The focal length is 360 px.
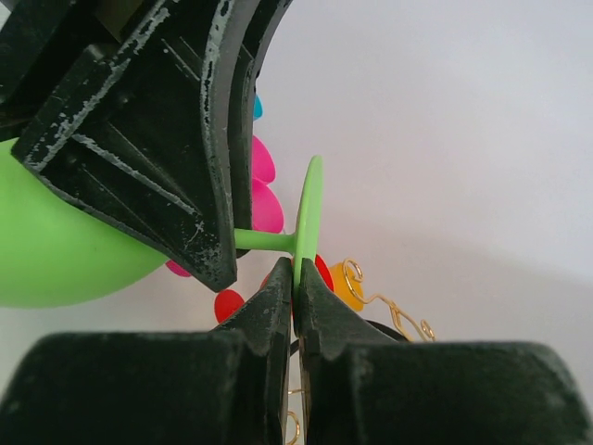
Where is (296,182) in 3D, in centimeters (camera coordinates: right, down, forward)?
(-0.6, -9.2, 83.4)

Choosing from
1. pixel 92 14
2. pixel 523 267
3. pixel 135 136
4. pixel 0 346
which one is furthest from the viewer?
pixel 523 267

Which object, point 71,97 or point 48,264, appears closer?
point 71,97

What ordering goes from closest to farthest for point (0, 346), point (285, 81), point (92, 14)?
point (92, 14) < point (0, 346) < point (285, 81)

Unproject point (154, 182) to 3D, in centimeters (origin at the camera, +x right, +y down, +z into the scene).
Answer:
(-5.0, -1.4, 12.4)

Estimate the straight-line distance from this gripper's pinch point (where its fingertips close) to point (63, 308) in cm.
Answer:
34.2

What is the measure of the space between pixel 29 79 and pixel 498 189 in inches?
27.37

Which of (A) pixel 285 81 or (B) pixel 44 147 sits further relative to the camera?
(A) pixel 285 81

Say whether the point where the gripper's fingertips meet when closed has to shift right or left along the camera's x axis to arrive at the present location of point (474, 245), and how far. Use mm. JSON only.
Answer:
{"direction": "right", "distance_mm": 328}

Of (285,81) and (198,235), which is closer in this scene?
(198,235)

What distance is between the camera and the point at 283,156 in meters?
0.845

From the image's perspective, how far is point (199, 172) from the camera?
125mm

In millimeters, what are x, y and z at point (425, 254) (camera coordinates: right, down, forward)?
(249, 63, 711)

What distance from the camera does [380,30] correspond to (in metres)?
0.722

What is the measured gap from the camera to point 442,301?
0.704 meters

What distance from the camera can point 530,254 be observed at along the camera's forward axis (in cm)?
63.0

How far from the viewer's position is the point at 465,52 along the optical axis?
2.147ft

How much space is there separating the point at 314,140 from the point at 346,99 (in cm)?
10.9

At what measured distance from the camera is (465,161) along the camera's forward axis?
667 millimetres

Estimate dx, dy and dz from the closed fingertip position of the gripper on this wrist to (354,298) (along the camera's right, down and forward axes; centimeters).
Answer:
(9.4, 11.0, 45.6)

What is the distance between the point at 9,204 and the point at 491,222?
0.693m

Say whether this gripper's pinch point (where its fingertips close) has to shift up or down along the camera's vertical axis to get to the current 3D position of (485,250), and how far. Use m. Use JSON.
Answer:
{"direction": "down", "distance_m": 0.036}

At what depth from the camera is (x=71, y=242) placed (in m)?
0.136

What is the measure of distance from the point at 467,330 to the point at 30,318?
0.682 meters

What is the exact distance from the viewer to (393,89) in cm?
71.8

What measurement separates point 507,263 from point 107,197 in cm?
68.5

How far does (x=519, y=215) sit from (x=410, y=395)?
28.01 inches
